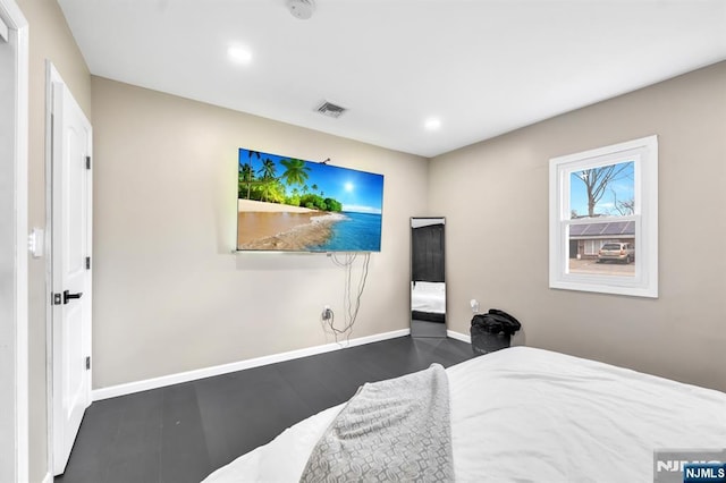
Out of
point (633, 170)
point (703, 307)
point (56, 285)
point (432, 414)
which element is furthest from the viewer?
point (633, 170)

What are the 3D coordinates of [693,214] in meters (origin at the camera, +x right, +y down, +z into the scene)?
(2.49, -0.20, 2.27)

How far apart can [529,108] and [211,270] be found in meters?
3.42

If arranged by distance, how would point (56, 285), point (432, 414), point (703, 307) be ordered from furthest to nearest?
point (703, 307), point (56, 285), point (432, 414)

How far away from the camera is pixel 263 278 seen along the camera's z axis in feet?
10.3

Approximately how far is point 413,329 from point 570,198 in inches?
96.3

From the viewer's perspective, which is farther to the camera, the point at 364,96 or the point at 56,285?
the point at 364,96

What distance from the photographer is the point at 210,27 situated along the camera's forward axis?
6.17ft

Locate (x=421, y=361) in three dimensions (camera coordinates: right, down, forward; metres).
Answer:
(0.63, 1.30, 3.28)

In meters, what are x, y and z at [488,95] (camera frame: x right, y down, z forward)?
(1.12, -1.30, 2.69)

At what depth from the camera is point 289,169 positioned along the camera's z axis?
10.1 feet

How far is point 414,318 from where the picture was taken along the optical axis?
13.8 ft

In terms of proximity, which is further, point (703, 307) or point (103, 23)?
point (703, 307)

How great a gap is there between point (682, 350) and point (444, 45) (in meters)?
2.87

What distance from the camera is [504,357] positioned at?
1.71 m

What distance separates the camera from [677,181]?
235cm

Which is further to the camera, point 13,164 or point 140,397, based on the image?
point 140,397

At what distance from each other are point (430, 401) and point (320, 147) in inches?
118

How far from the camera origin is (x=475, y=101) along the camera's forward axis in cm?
279

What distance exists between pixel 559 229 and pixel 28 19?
4.00 meters

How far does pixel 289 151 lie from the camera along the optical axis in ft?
10.9

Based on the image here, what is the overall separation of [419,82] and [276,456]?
261 centimetres

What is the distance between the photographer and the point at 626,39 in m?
1.95
